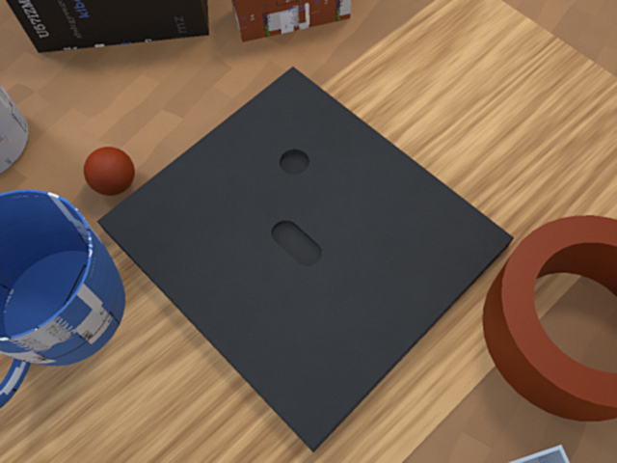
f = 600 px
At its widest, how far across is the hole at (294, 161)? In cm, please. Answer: 2.1
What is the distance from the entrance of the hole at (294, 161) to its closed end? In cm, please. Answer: 0.7
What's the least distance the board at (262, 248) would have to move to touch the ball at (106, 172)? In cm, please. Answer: 0.7
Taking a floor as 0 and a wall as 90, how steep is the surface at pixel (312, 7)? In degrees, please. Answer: 90
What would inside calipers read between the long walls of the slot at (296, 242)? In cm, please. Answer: 1.8
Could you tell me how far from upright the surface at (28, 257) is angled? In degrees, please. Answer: 8
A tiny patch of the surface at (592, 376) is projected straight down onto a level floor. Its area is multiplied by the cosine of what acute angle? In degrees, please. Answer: 0
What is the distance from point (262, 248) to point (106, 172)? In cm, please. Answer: 11.8
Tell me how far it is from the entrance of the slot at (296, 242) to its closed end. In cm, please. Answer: 0.5
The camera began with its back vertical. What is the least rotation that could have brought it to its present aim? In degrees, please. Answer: 64
